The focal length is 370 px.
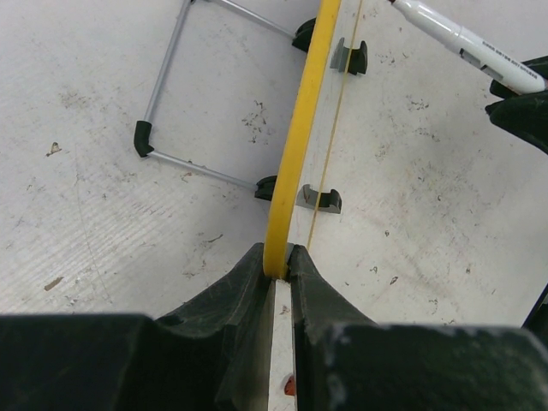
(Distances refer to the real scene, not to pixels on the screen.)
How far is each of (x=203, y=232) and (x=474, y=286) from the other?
28.6 cm

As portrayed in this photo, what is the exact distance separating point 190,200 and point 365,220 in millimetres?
159

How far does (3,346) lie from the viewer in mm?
34

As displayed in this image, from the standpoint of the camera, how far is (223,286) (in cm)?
9.8

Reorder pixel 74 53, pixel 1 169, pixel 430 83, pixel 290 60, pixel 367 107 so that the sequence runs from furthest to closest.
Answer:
1. pixel 430 83
2. pixel 367 107
3. pixel 290 60
4. pixel 74 53
5. pixel 1 169

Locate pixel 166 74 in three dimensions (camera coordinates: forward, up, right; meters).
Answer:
(0.296, 0.103, -0.084)

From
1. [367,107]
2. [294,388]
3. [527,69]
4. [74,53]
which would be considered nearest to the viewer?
[294,388]

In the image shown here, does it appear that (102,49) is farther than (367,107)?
No

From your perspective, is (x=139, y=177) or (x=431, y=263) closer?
(x=139, y=177)

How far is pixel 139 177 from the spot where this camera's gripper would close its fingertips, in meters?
0.170

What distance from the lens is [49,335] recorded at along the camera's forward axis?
0.034 meters

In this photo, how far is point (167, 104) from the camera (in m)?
0.294

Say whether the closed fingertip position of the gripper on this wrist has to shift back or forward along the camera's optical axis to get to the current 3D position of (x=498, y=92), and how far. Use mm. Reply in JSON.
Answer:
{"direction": "forward", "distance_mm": 19}

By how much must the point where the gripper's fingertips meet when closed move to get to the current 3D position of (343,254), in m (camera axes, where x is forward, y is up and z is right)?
(0.179, -0.025, 0.060)

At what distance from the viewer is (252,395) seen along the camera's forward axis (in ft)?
0.261

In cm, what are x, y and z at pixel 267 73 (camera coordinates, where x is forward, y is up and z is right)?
(32.6, 11.6, -0.5)

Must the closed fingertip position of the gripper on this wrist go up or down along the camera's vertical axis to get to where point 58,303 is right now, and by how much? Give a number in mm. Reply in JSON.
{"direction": "down", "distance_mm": 46}

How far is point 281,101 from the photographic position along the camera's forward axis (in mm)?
327

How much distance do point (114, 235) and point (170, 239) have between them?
39 mm

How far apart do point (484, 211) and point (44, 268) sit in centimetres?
41.1

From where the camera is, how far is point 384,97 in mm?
367

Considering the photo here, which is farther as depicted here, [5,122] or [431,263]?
[431,263]

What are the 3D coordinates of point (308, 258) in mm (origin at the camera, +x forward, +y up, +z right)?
(121, -17, 12)

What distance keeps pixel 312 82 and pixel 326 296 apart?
5.6cm

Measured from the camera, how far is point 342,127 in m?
0.346

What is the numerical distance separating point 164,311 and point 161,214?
7.1cm

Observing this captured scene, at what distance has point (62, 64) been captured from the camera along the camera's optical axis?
27.2 cm
